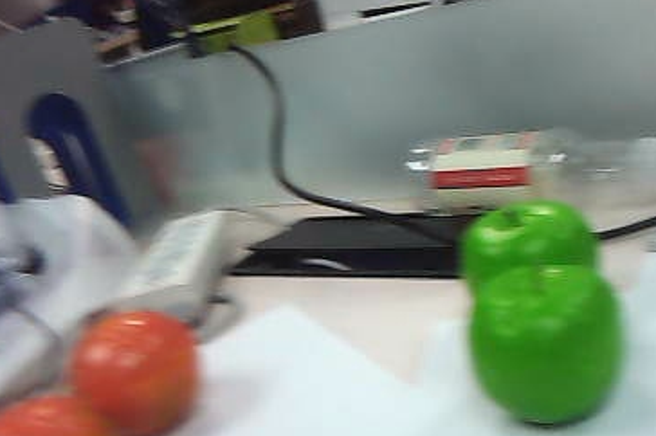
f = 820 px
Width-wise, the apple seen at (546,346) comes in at 7.2 cm.
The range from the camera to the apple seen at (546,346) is 37.6 cm.
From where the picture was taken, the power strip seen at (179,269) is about 65.4 cm away.
